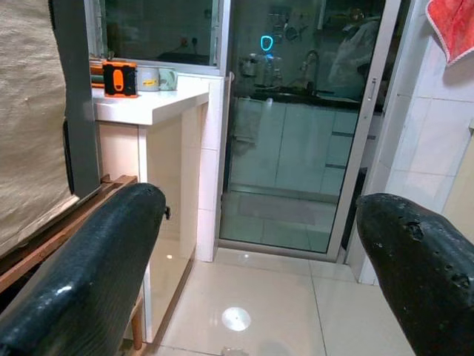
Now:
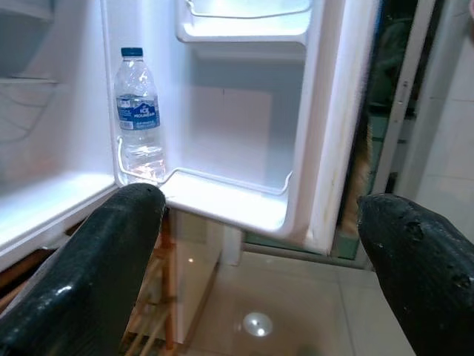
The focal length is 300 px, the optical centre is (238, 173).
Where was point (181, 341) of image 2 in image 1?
[151, 340]
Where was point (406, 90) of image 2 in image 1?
[375, 87]
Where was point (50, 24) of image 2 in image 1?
out of view
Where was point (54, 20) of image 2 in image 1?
out of view
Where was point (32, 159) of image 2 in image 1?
out of view
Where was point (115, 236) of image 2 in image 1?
on the gripper
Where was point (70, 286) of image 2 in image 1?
on the gripper
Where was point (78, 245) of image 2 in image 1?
on the gripper
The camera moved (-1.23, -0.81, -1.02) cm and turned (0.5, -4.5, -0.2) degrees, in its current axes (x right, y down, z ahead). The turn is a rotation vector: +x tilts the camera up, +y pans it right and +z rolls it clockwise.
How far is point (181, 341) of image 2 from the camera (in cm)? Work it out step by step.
Same point in image 1: (151, 340)
Lens distortion: small
With the camera's turn undone = (151, 340) rotated by (-0.5, 4.5, 0.2) degrees = (175, 340)
Parallax in x = 175 − 181 = -6 px, too small to triangulate
Depth ≈ 90.5 cm
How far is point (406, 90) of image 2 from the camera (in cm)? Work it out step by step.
Same point in image 1: (375, 87)
Lens distortion: small
With the camera's turn undone = (375, 87) rotated by (-0.5, 4.5, 0.2) degrees = (405, 87)
Parallax in y = 87 − 90 = -3 px, too small to triangulate
Depth ≈ 108.3 cm
